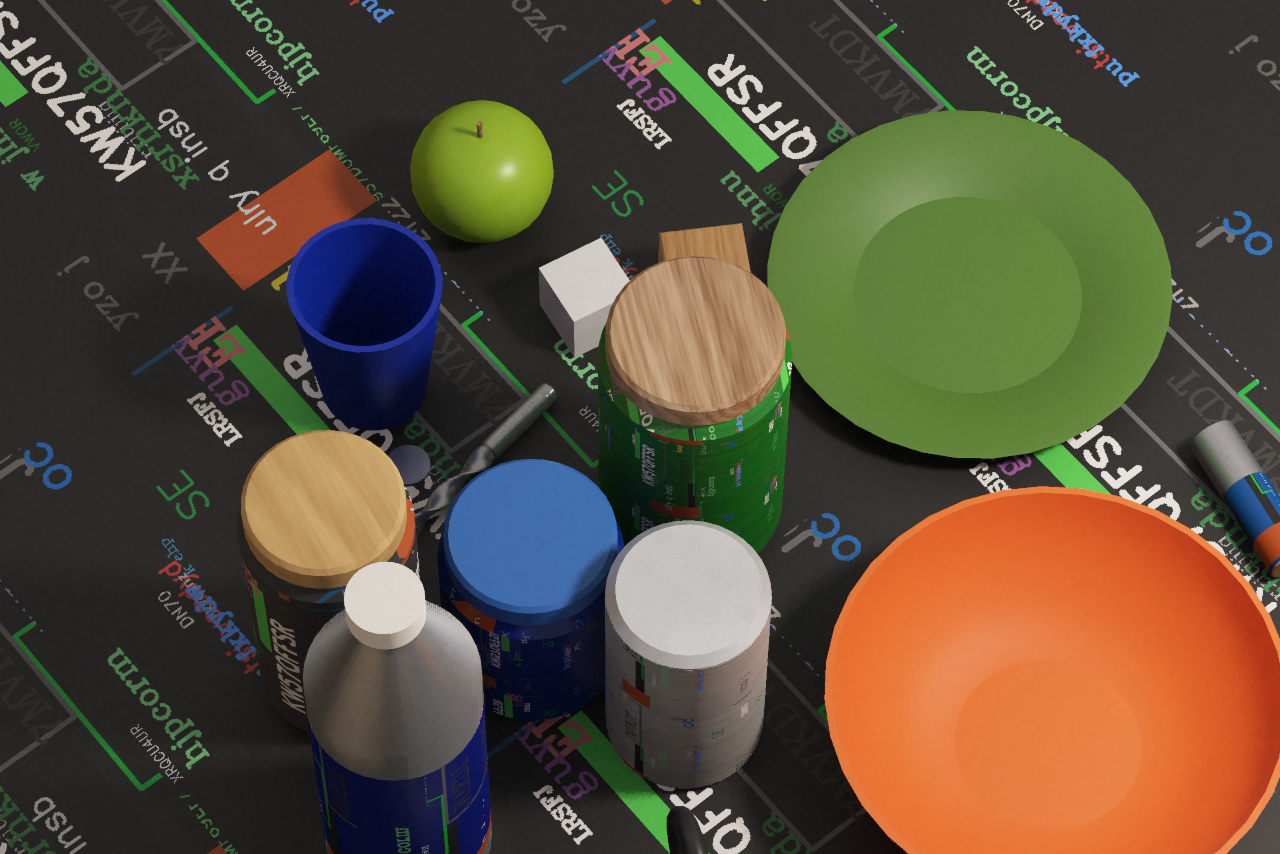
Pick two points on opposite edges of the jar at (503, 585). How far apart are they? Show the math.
Physical span ≈ 6.8 cm
Edges: (439, 577), (604, 599)
Span in pixels = √((604 − 439)² + (599 − 577)²) = 166 px
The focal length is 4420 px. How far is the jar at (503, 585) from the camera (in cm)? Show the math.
Depth = focal length × physical span / span in pixels = 4420 × 6.8 / 166 = 181.1 cm
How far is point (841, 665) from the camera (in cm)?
181.7
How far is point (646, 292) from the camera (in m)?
1.78
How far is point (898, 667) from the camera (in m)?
1.85
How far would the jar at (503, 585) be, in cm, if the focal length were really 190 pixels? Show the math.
Depth = focal length × physical span / span in pixels = 190 × 6.8 / 166 = 7.8 cm
